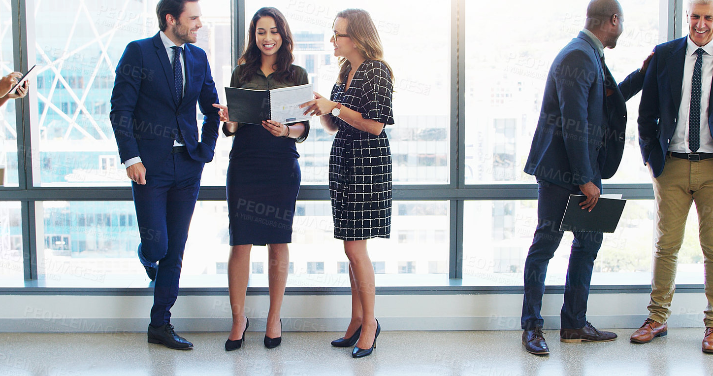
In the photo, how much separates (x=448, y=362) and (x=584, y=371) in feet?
1.95

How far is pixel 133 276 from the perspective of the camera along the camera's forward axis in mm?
3506

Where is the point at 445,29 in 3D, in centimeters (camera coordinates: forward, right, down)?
(336, 47, -83)

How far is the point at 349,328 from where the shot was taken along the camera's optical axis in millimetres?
3150

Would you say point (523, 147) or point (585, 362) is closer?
point (585, 362)

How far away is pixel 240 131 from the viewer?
3034 mm

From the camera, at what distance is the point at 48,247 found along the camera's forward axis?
350 cm

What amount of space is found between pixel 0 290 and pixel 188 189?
1.21m

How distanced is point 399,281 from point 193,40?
164 cm

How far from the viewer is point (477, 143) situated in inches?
135

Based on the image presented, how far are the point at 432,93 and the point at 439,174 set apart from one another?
435mm

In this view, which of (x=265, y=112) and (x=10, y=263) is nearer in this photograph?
(x=265, y=112)

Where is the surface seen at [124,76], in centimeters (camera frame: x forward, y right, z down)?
(290, -106, -51)

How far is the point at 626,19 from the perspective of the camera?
3.39 metres

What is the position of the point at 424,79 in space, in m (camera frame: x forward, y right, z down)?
(3.40, 0.36, -0.58)

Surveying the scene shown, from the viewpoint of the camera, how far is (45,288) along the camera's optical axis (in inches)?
132

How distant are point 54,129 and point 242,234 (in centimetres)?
127

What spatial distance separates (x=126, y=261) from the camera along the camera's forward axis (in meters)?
3.51

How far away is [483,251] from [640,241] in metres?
0.88

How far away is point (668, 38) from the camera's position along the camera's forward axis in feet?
11.1

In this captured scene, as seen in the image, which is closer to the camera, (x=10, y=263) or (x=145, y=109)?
(x=145, y=109)
